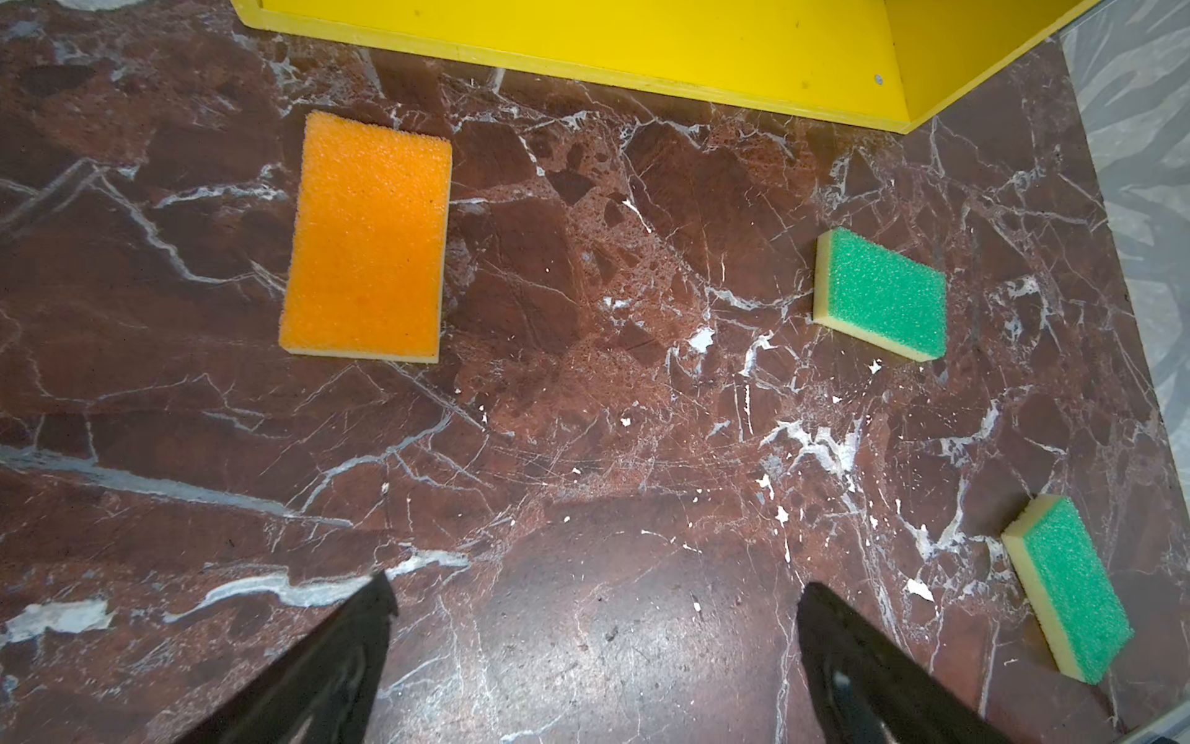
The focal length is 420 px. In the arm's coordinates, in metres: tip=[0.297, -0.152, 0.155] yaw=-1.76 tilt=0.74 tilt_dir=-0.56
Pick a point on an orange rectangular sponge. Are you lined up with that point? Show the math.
Orange rectangular sponge: at (374, 197)
Going straight down, the gripper lands at: (510, 524)
Gap right in the picture ≈ -0.078 m
Gap up in the picture ≈ 0.158 m
Picture right, in the arm's axes = (cos(yaw), sin(yaw)) = (cos(-1.76), sin(-1.76)) = (-0.188, -0.982)
Picture up, in the arm's axes = (-sin(yaw), cos(yaw)) = (0.982, -0.188)
Move = gap right × picture right + gap up × picture up = -0.078 × (-0.188, -0.982) + 0.158 × (0.982, -0.188) = (0.170, 0.047) m
New position = tip + move = (0.297, -0.152) + (0.170, 0.047) = (0.467, -0.105) m
Length of the move = √(0.170² + 0.047²) = 0.176 m
Lined up (within 0.02 m)? 0.176 ≥ 0.02, so no
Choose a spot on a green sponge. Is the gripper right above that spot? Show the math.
Green sponge: at (877, 292)
Going straight down, the gripper lands at: (510, 524)
Gap right in the picture ≈ 0.269 m
Gap up in the picture ≈ 0.148 m
Picture right, in the arm's axes = (cos(yaw), sin(yaw)) = (cos(-1.76), sin(-1.76)) = (-0.188, -0.982)
Picture up, in the arm's axes = (-sin(yaw), cos(yaw)) = (0.982, -0.188)
Move = gap right × picture right + gap up × picture up = 0.269 × (-0.188, -0.982) + 0.148 × (0.982, -0.188) = (0.095, -0.292) m
New position = tip + move = (0.297, -0.152) + (0.095, -0.292) = (0.392, -0.444) m
Length of the move = √(0.095² + (-0.292)²) = 0.307 m
Lined up (within 0.02 m)? 0.307 ≥ 0.02, so no
